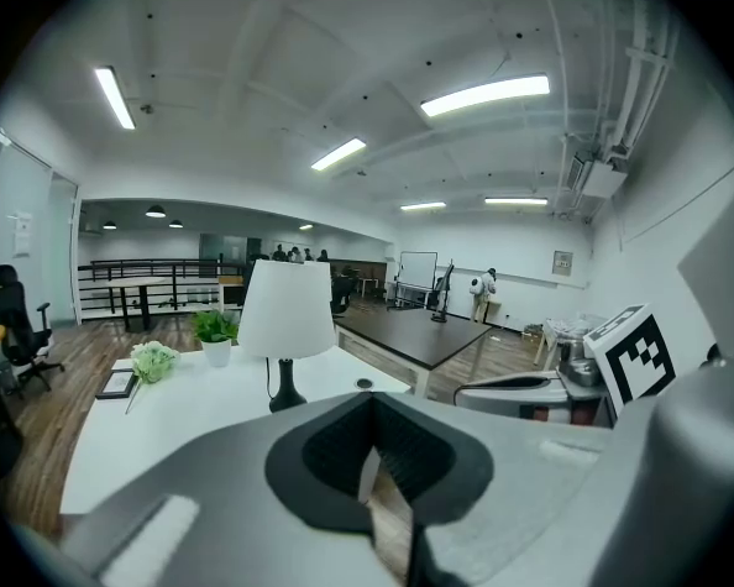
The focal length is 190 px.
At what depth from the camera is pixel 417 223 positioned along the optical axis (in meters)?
5.305

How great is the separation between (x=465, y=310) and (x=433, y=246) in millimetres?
1970

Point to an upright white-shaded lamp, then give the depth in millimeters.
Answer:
(286, 315), 321 millimeters

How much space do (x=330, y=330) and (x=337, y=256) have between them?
5.515 m

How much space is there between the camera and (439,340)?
1.035 meters

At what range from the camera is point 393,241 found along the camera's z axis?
19.173 ft

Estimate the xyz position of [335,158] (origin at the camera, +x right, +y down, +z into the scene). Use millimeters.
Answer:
(-477, -2043, 2469)

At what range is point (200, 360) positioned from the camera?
0.498 meters

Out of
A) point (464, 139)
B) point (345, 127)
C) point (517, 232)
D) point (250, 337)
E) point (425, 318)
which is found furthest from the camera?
point (517, 232)

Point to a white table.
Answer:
[158, 398]

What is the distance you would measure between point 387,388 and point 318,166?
336.8cm

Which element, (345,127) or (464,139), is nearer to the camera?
(464,139)

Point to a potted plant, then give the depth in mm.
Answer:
[215,335], 472 mm

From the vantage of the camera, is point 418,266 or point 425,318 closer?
point 425,318

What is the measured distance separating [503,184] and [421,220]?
8.068 ft

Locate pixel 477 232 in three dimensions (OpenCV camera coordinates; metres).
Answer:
(2.778, -1.545, 4.199)

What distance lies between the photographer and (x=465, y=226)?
4.386 metres

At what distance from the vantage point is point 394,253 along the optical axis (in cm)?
570.0

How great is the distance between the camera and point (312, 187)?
153.09 inches

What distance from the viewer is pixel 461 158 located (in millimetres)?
2698
